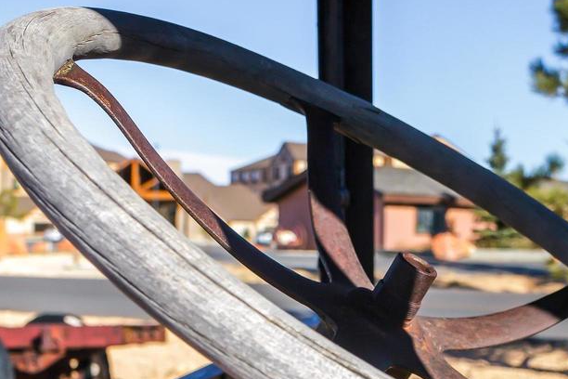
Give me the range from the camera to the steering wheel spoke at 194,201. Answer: About 71.6 cm
